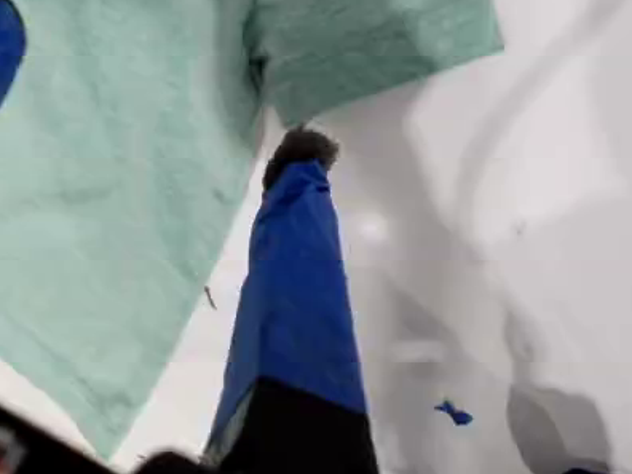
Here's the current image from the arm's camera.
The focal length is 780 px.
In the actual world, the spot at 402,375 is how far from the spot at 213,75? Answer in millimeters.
138 millimeters
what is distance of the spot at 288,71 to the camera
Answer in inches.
10.7 inches
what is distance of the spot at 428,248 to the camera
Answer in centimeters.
28.9 centimeters
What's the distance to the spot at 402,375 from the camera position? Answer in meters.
0.313 meters
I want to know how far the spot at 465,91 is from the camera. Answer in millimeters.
263 millimeters
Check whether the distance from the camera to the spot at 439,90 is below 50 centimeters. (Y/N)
Y
